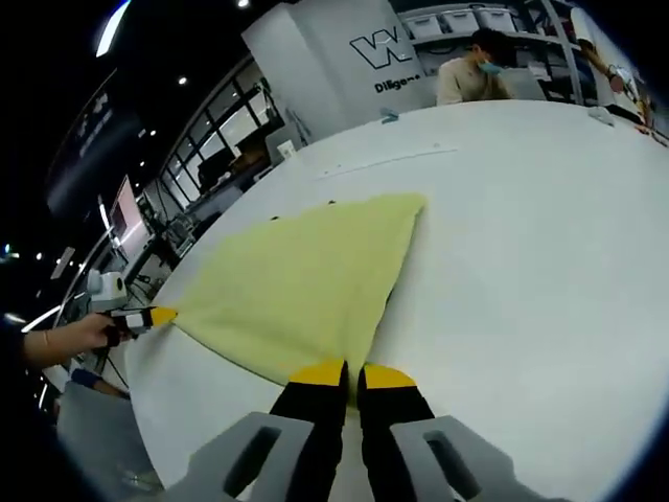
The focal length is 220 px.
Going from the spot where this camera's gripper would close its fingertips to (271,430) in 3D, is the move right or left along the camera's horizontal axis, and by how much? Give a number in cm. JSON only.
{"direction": "left", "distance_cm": 3.6}

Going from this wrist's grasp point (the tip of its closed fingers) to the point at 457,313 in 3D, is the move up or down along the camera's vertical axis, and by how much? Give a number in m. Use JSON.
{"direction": "up", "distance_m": 0.023}

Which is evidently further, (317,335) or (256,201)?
(256,201)

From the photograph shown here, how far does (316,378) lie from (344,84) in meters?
2.798

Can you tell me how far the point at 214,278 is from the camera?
30.1 centimetres

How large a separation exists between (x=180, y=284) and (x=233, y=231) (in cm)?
18.7

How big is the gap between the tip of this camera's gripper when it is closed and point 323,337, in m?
0.032

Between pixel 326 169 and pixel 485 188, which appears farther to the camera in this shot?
pixel 326 169

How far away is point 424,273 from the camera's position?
161mm

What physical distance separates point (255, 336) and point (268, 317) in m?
0.021

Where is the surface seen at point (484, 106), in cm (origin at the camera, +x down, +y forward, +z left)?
(-53.3, 50.1, -47.6)

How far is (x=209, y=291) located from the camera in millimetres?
280

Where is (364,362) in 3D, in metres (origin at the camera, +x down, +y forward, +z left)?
(0.060, 0.121, -0.011)

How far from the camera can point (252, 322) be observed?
18.7cm

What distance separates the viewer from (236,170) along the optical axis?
2036 mm

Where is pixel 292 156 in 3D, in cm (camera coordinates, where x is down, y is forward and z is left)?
(-45.7, 86.0, 23.0)

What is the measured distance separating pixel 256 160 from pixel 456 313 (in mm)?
2484

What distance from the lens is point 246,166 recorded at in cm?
202.8

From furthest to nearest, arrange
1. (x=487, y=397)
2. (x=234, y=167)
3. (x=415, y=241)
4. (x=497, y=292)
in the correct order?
1. (x=234, y=167)
2. (x=415, y=241)
3. (x=497, y=292)
4. (x=487, y=397)

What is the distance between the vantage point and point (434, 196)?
0.752 ft

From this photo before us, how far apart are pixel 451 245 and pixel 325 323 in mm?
118

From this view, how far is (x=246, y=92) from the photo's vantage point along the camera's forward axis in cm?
262.3

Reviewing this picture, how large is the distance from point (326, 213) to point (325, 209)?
1.5 centimetres

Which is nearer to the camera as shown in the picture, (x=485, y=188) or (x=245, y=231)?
(x=485, y=188)

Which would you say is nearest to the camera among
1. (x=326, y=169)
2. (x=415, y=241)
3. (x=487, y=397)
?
(x=487, y=397)

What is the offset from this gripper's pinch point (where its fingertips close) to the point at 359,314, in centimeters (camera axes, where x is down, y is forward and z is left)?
(-2.0, 1.9, 0.2)

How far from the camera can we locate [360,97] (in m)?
2.030
